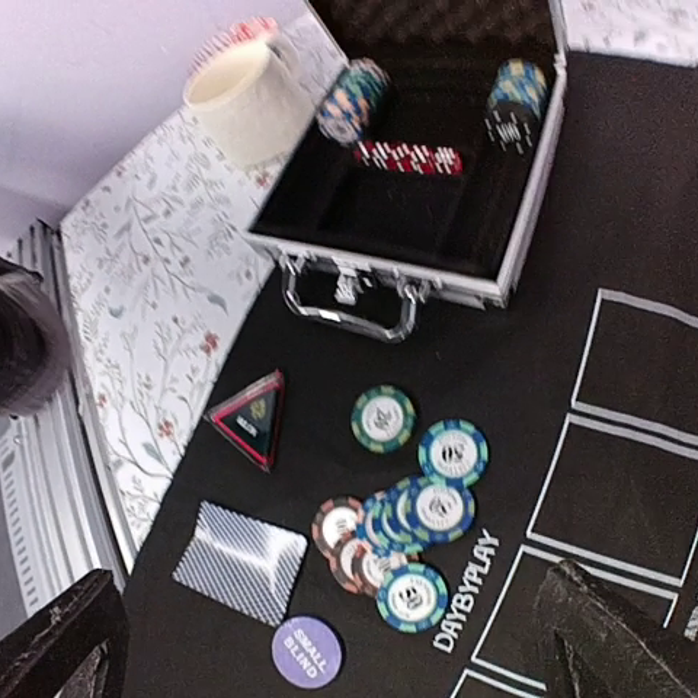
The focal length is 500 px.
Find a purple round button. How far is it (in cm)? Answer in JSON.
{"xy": [304, 646], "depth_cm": 26.3}
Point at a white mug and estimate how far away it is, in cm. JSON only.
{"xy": [246, 98], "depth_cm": 37.9}
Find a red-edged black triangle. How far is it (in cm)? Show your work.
Pixel: (246, 418)
Edge pixels: (236, 444), (283, 397)
Size in the image = √((283 - 236)² + (444 - 397)²) = 66 px
True size ≈ 4.8 cm
Distance from the camera = focal length · true size / size in the image = 500 · 4.8 / 66 = 36.4 cm
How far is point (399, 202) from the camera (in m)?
0.35
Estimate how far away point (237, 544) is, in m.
0.31
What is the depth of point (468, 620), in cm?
23.6
